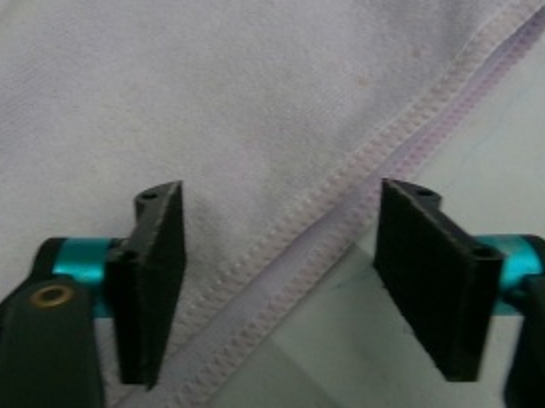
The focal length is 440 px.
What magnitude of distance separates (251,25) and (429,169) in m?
0.074

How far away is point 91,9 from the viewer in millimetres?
142

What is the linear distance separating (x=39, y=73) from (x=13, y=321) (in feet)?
0.333

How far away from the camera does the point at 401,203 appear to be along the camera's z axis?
8.8 cm

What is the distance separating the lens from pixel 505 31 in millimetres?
132

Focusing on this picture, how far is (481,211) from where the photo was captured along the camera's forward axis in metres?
0.114

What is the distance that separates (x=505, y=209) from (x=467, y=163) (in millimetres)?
15

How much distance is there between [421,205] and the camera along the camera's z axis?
83 millimetres

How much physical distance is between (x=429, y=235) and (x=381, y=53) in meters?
0.079

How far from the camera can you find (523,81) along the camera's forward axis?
0.130 meters

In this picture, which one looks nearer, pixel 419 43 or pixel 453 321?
pixel 453 321

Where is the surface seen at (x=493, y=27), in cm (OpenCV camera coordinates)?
(6.5, -5.2, 13.3)

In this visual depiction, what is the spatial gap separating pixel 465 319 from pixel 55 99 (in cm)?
12.5

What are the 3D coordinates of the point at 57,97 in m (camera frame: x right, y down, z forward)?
(-0.067, -0.034, 0.130)

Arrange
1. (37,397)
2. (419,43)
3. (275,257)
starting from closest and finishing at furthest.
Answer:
(37,397) → (275,257) → (419,43)

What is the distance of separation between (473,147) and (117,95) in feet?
0.343

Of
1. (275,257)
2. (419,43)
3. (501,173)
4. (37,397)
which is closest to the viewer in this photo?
(37,397)

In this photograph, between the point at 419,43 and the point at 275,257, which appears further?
the point at 419,43

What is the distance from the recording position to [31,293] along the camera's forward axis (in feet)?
0.211

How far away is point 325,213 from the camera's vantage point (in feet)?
0.321

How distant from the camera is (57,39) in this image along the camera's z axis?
0.448 ft

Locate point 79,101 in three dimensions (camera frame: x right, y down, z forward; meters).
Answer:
(-0.060, -0.032, 0.130)
